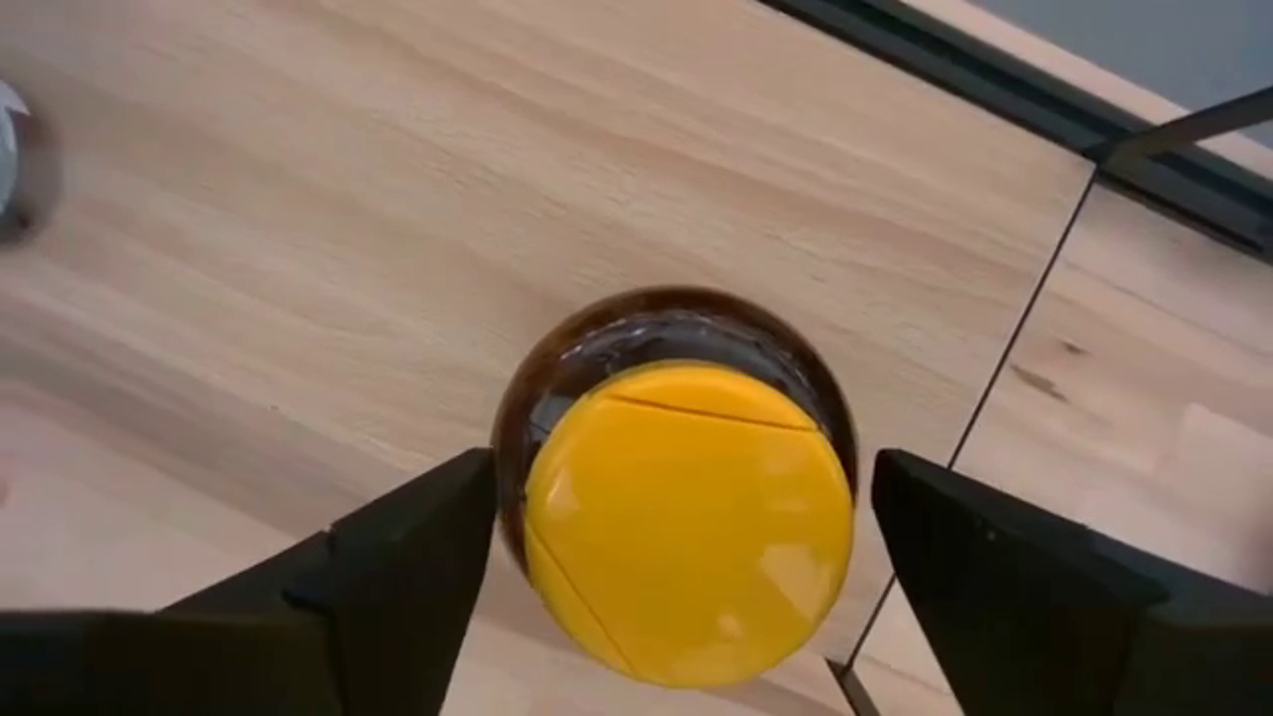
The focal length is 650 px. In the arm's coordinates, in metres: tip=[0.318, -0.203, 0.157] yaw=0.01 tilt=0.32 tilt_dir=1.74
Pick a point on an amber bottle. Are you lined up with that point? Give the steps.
Amber bottle: at (677, 496)
Where the gripper would land: (693, 472)
Offset right in the picture ≈ -0.003 m
Offset up in the picture ≈ 0.001 m
Picture right, in the arm's axes = (cos(yaw), sin(yaw)) = (cos(0.01), sin(0.01)) = (1.000, 0.010)
Picture up, in the arm's axes = (-sin(yaw), cos(yaw)) = (-0.010, 1.000)
Move = offset right · picture right + offset up · picture up = -0.003 · (1.000, 0.010) + 0.001 · (-0.010, 1.000) = (-0.003, 0.001) m
Goal = tip + move = (0.318, -0.203) + (-0.003, 0.001) = (0.315, -0.202) m
Length of the move = √((-0.003)² + 0.001²) = 0.003 m
Lined up (within 0.02 m)? 0.003 < 0.02, so yes
